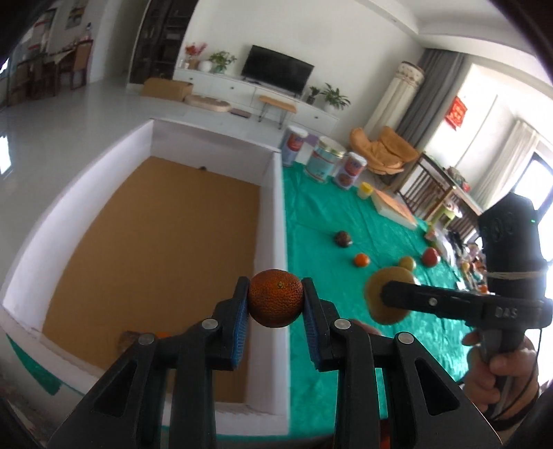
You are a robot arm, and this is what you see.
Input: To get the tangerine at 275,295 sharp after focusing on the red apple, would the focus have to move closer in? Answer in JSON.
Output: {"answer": "yes"}
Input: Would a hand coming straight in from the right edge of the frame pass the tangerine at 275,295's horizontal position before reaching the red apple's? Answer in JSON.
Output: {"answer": "no"}
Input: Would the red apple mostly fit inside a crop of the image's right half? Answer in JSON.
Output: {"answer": "yes"}
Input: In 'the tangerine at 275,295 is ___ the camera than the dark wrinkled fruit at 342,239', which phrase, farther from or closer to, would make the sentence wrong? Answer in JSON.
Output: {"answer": "farther from"}
